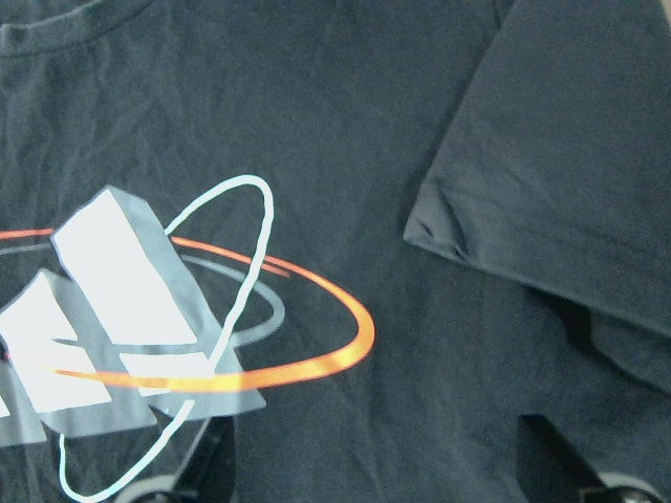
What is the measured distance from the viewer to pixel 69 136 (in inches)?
9.15

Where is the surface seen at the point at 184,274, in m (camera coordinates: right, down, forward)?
(-0.068, 0.011, 0.216)

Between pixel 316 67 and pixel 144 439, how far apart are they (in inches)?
7.13

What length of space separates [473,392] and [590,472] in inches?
3.26

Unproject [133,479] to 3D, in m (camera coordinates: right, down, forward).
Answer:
(-0.087, 0.098, 0.207)

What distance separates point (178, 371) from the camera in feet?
0.690

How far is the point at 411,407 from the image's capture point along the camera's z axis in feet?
0.640

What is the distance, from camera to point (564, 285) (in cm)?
17.7

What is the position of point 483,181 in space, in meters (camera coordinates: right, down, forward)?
(0.058, -0.027, 0.193)

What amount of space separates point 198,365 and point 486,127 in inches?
6.18

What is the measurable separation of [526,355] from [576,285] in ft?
0.112

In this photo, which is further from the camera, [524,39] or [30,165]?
[30,165]

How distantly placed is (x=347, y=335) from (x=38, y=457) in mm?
147

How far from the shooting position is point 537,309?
0.629 feet

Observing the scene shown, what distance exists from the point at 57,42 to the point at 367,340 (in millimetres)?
207

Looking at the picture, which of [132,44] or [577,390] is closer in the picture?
[577,390]

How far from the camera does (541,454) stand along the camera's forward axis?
121 mm

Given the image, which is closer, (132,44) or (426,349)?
(426,349)

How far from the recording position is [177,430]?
20.7 cm

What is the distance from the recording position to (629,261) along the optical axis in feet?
0.571

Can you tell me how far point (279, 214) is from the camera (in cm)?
21.3
